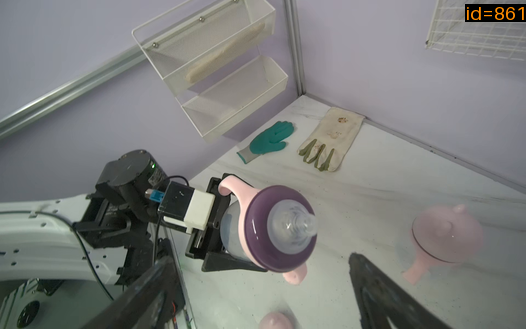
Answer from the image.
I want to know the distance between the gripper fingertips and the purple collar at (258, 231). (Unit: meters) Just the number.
0.047
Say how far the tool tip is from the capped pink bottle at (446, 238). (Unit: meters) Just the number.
0.284
